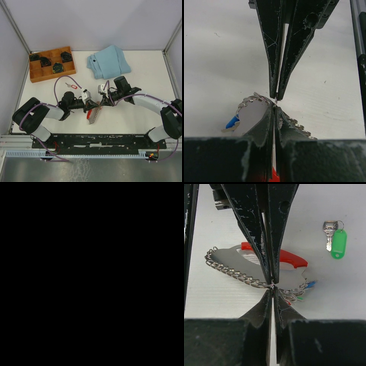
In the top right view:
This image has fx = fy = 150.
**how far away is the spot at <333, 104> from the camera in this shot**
That's 25.6cm.

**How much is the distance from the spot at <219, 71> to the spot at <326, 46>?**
roughly 23.7cm

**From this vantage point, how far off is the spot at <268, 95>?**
About 24.8cm.

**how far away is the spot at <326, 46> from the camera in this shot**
Roughly 33.4cm from the viewpoint.

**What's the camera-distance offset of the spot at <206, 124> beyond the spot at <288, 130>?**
I'd say 12.5cm.

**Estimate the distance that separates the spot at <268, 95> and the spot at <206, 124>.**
Close to 10.3cm.

